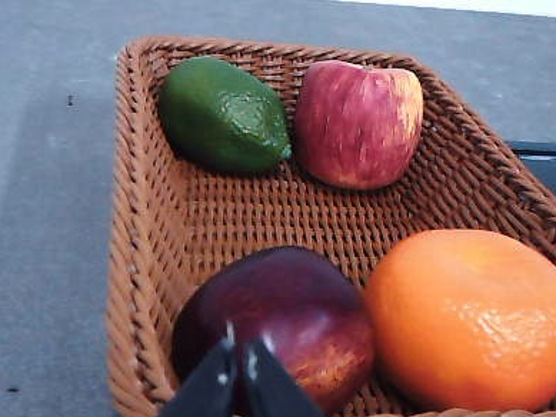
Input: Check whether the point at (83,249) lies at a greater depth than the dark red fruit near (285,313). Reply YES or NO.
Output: YES.
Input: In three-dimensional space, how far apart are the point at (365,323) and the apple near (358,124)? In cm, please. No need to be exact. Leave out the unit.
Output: 15
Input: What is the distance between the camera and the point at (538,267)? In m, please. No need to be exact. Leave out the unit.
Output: 0.24
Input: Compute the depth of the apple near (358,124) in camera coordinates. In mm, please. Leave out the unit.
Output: 338
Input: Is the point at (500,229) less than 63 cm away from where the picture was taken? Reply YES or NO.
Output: YES.
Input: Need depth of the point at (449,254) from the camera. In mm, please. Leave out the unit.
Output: 242
